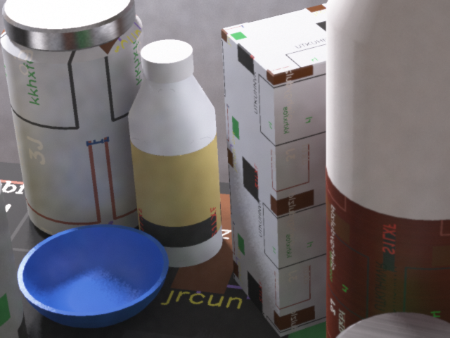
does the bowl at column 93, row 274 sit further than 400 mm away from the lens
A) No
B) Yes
B
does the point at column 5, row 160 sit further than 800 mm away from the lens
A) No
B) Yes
B
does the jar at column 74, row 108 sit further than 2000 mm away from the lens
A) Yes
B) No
B
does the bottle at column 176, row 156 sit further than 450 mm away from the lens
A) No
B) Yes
B
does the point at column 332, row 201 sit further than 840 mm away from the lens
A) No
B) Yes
A
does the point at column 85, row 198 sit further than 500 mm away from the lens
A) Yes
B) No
A
